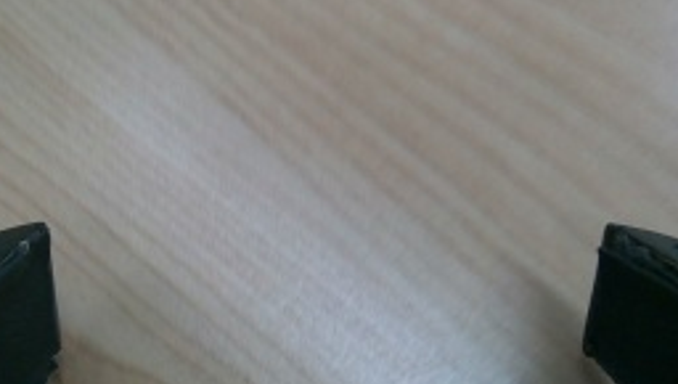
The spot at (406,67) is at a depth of 0.13 metres.
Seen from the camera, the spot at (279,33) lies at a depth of 0.13 metres.
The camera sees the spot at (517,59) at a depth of 0.14 metres.
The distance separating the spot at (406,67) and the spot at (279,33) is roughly 0.03 metres.
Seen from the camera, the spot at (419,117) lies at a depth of 0.13 metres.
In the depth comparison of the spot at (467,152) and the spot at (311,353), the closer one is the spot at (311,353).
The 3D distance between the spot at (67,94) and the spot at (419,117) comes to 0.08 metres.
